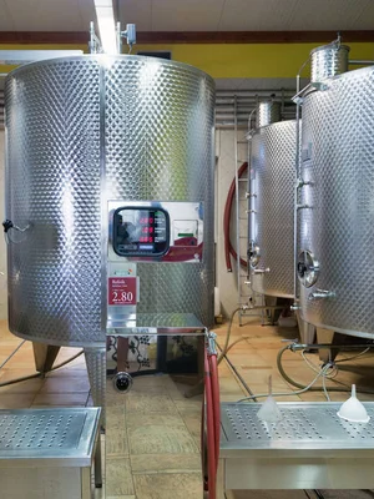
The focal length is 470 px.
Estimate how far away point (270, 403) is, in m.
1.819
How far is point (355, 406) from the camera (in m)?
1.804
